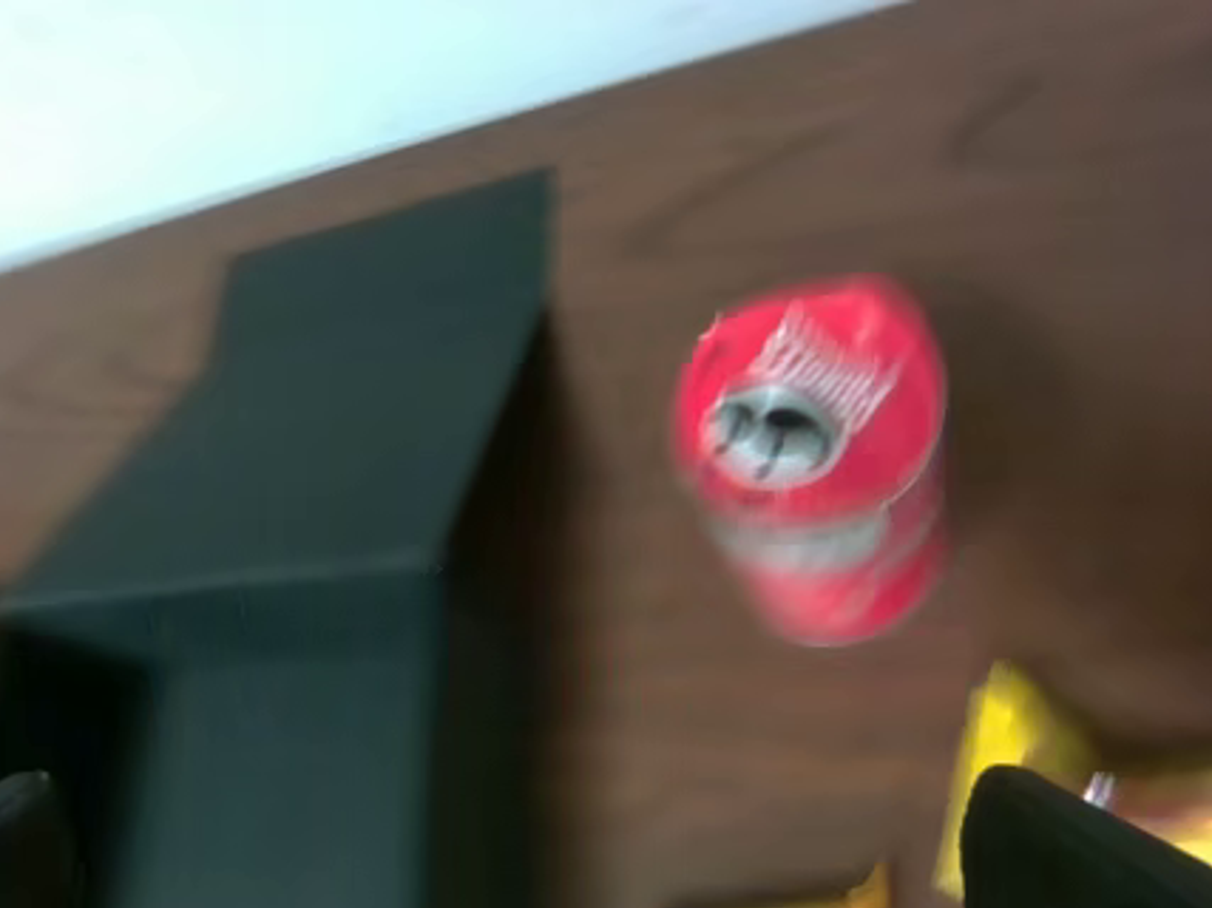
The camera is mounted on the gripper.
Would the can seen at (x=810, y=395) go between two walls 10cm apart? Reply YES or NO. YES
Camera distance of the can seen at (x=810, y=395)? The depth is 23.4cm.
